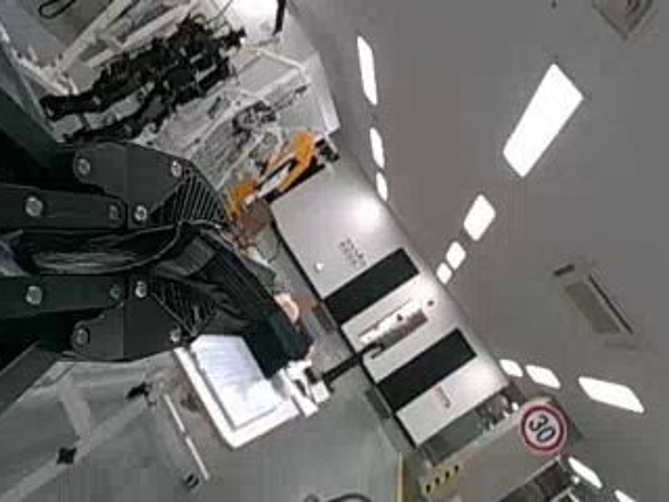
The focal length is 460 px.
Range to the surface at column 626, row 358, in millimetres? That's 3861 mm.
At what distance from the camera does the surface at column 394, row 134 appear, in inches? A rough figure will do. The depth is 249 in.
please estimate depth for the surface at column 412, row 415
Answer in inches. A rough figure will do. It's 363 in away.
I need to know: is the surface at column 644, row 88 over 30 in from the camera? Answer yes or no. Yes
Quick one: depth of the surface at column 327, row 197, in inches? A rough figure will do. Close to 354 in.
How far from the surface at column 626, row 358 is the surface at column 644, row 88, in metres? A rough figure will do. Just about 2.80 m.
